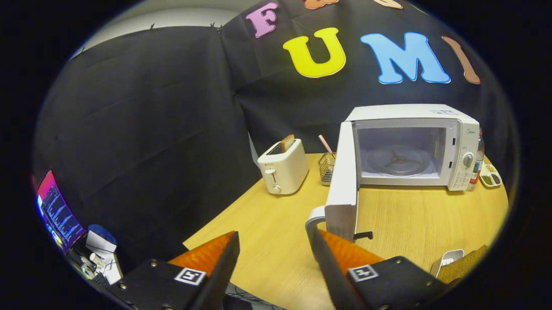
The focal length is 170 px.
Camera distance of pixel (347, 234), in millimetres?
164 millimetres

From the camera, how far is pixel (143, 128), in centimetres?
57.0 centimetres

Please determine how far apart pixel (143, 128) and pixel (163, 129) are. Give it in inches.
4.2 inches

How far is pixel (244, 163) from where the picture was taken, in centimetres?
103.4 centimetres

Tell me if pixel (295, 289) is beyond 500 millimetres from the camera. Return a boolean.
False

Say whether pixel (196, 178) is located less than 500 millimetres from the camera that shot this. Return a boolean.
False

